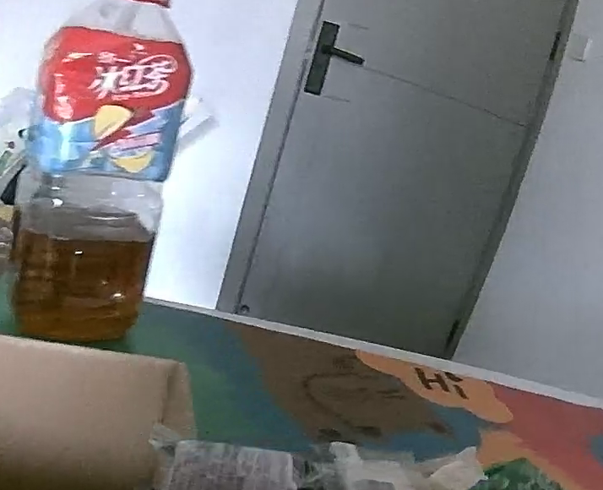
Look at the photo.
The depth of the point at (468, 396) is fifty-nine centimetres.
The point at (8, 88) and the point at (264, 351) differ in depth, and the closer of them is the point at (264, 351).
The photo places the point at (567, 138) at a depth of one hundred eighty-two centimetres.
